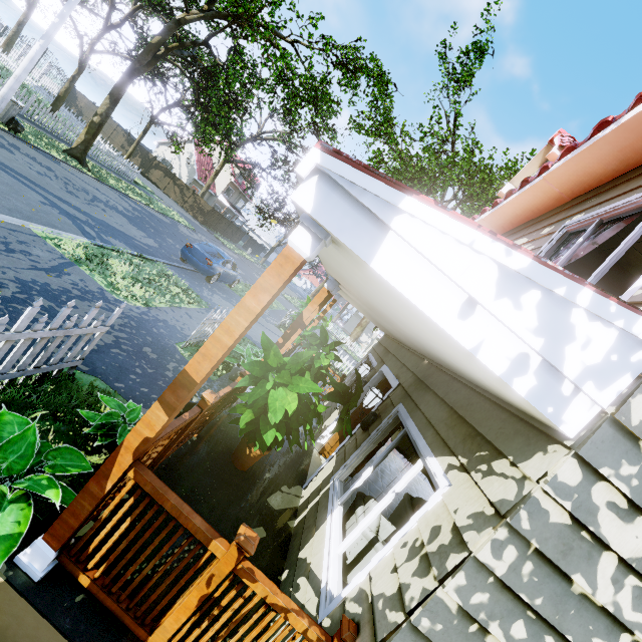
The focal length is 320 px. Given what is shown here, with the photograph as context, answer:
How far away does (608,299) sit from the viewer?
1.60 m

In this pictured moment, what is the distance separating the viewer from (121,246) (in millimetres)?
10430

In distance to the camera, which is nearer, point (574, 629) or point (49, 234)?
point (574, 629)

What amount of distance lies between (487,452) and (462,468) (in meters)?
0.21

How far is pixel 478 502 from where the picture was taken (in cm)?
190

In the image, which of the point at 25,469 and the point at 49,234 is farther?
the point at 49,234

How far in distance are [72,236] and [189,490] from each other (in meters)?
8.09

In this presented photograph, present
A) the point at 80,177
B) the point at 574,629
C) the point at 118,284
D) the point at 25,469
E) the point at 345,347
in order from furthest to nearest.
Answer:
the point at 345,347, the point at 80,177, the point at 118,284, the point at 25,469, the point at 574,629

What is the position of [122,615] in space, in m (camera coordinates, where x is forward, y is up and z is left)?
(2.03, -1.86, 1.25)

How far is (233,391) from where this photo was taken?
4.14 m

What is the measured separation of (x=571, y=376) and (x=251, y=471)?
401 centimetres

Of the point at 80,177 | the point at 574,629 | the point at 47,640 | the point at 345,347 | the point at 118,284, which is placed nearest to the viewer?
the point at 574,629

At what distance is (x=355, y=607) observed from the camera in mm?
2115

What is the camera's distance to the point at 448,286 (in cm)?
169

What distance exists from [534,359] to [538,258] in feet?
1.70

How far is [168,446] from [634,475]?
339 centimetres

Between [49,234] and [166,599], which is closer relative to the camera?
[166,599]

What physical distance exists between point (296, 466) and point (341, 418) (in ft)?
6.75

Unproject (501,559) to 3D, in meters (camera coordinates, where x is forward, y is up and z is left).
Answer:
(1.67, -1.24, -0.94)

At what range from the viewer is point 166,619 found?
79.5 inches

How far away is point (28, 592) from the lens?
1.93 meters

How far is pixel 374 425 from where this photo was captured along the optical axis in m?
4.39

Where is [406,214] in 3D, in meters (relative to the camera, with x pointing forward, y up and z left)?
(1.67, 0.56, -0.45)
